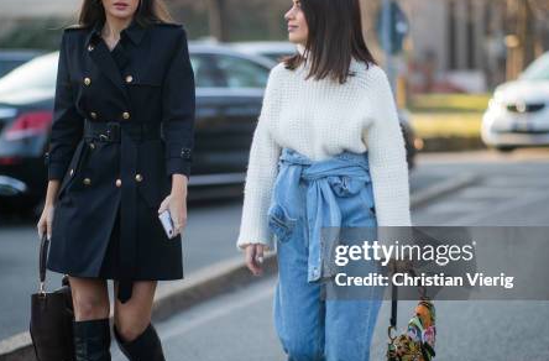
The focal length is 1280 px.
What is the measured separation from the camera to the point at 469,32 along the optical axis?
5735 centimetres

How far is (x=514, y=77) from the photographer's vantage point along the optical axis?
3782 cm

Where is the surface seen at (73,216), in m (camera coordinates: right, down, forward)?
(-0.71, 0.13, 4.51)

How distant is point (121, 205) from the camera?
4484 mm

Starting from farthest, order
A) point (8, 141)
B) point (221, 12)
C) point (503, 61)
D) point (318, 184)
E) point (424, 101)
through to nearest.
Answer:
point (503, 61)
point (424, 101)
point (221, 12)
point (8, 141)
point (318, 184)

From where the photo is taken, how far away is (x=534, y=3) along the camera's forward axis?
36.0m

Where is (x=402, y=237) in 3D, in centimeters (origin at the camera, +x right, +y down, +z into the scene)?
(41, 19, 413)

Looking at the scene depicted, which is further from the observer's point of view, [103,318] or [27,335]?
[27,335]

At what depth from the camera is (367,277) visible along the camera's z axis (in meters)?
4.20

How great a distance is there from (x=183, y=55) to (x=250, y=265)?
842mm

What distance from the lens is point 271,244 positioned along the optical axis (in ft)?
14.2

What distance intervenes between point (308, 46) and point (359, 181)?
0.48 meters

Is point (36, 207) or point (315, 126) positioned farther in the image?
point (36, 207)

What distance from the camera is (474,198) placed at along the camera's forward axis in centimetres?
1390

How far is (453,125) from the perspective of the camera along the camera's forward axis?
2633cm

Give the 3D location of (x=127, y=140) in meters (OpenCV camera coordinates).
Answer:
(-0.52, -0.14, 4.49)

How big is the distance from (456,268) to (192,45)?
8.97 meters

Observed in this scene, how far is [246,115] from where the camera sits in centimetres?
1309

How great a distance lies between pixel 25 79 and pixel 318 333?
8609mm

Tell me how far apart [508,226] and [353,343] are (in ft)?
24.6

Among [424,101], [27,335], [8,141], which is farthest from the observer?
[424,101]

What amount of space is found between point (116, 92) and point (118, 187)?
33cm
